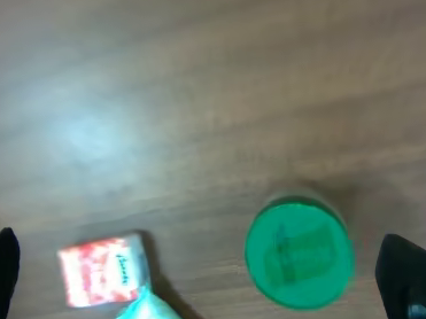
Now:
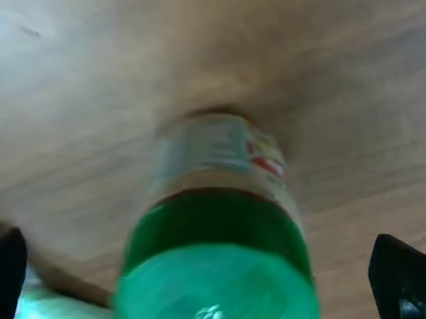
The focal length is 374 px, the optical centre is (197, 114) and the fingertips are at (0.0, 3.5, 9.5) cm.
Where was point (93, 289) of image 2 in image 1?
[186, 308]
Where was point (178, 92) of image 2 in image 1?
[287, 169]
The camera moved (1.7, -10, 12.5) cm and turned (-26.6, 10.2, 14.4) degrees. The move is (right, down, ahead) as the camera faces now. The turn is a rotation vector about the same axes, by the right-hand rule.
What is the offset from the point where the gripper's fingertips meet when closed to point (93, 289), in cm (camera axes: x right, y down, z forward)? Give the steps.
Match in image 1: (186, 308)
Lens distortion: small
Corrected for the turn = (186, 308) rotated by (26.6, -10.2, -14.4) degrees = (146, 127)
Disparity in y = 127 − 289 = -162 px
Pixels from centre = 127 − 114 = 13 px
Depth = (focal length × move down − pixels from centre × move ahead) ÷ disparity = (374 × (-10) − 13 × 12.5) ÷ (-162) = (-3740 − 162.5) ÷ (-162) = -3902.5 ÷ (-162) = 24.1 cm
Right of the camera ≈ -6.8 cm
Down from the camera ≈ 11.4 cm
Offset = (right, down, depth) − fingertips = (-6.8, 11.4, 24.1) − (0.0, 3.5, 9.5) = (-6.8, 7.9, 14.6) cm
Is that point where the fingertips would close? no
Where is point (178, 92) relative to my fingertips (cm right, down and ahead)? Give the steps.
Match in image 1: (287, 169)
Lens distortion: small
Corrected for the turn = (287, 169) rotated by (26.6, -10.2, -14.4) degrees = (210, -24)
Disparity in y = -24 − 92 = -116 px
Pixels from centre = -24 − 114 = -138 px
Depth = (focal length × move down − pixels from centre × move ahead) ÷ disparity = (374 × (-10) − (-138) × 12.5) ÷ (-116) = (-3740 − (-1725)) ÷ (-116) = -2015 ÷ (-116) = 17.4 cm
Right of the camera = (x − centre x) × depth ÷ focal length = (178 − 197) × 17.4 ÷ 374 = -0.9 cm
Down from the camera = (y − centre y) × depth ÷ focal length = (92 − 114) × 17.4 ÷ 374 = -1.0 cm
Offset = (right, down, depth) − fingertips = (-0.9, -1.0, 17.4) − (0.0, 3.5, 9.5) = (-0.9, -4.5, 7.9) cm
Is that point where the fingertips would close? no
